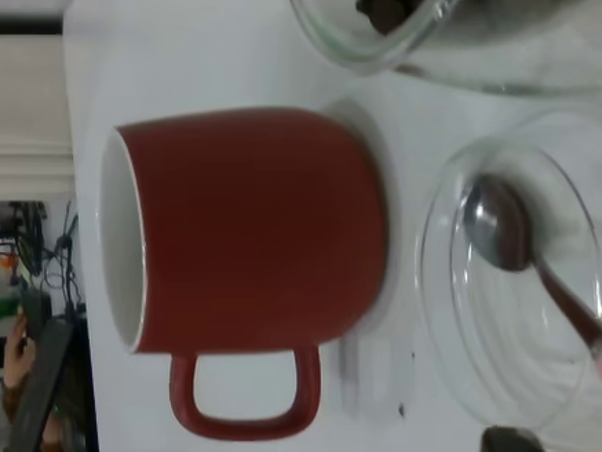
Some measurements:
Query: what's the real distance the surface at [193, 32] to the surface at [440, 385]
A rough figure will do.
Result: Roughly 30 centimetres.
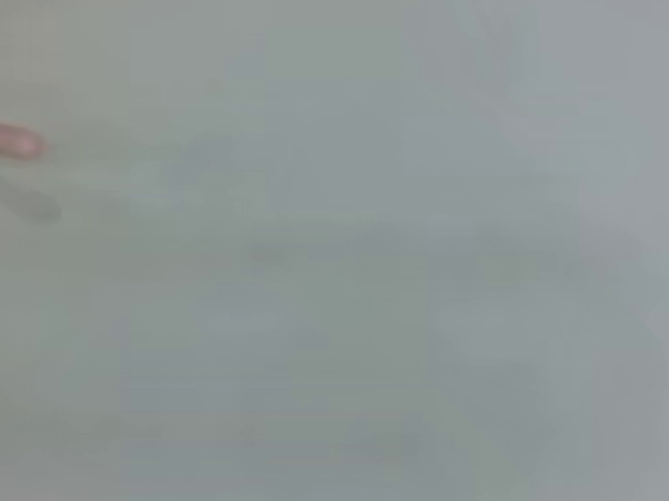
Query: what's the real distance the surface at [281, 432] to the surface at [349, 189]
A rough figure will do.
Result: Roughly 12 centimetres.
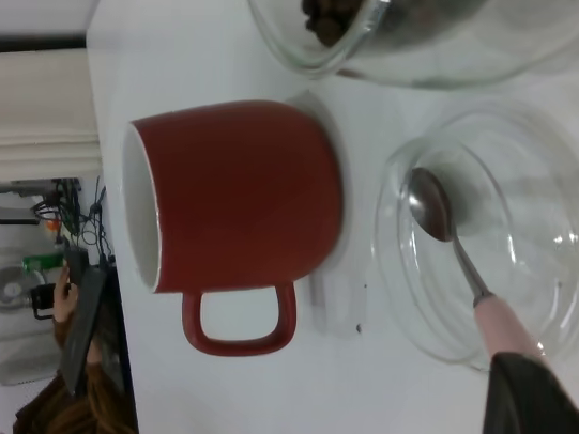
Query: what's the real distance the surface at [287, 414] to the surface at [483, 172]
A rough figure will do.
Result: Roughly 24 centimetres.
